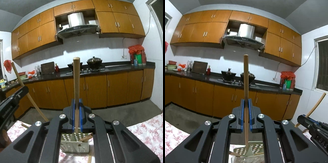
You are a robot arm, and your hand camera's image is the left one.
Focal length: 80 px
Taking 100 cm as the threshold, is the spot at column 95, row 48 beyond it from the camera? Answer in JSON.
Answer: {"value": true}
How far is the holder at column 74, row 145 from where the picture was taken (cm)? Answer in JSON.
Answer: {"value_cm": 20.9}
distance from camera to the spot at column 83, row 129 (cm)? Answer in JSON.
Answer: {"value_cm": 6.6}
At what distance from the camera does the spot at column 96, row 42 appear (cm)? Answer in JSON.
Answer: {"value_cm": 168.3}
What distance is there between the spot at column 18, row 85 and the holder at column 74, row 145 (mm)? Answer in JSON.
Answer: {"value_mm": 1927}
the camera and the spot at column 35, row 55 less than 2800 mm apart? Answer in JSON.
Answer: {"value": true}
